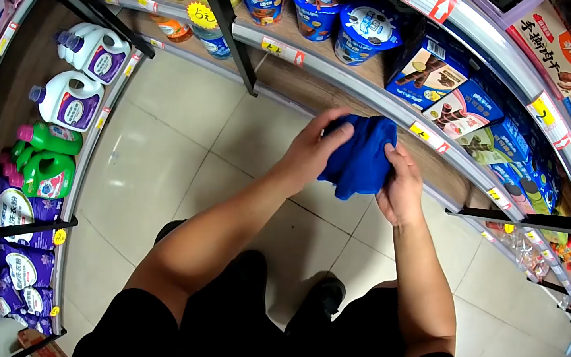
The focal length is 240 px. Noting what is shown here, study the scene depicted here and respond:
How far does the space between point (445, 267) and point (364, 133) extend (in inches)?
33.28

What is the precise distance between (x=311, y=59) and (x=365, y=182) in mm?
254

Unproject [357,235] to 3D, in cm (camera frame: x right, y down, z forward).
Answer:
(26.3, 20.9, 84.7)

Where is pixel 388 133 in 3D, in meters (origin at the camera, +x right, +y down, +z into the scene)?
(0.165, -0.072, 0.359)

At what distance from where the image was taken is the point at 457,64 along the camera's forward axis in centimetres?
26.0

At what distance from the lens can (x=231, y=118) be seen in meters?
0.871

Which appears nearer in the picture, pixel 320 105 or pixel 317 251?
pixel 320 105

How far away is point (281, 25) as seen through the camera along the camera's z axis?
424 mm

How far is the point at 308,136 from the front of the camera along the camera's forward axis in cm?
37.0

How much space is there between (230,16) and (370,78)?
31.3 centimetres

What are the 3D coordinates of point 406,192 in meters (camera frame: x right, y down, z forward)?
(0.188, 0.022, 0.344)

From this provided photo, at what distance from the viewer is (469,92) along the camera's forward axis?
281 millimetres

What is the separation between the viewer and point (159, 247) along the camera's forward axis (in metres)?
0.304

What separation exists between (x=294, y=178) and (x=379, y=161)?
0.144m

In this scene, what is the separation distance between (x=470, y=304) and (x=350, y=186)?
3.507 ft

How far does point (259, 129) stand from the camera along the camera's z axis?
87.8 centimetres

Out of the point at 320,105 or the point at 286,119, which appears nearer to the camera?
the point at 320,105

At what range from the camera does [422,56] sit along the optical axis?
275 millimetres

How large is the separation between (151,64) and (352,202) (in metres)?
1.036

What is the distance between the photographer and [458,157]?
1.371ft

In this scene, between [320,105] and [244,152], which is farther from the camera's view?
[244,152]
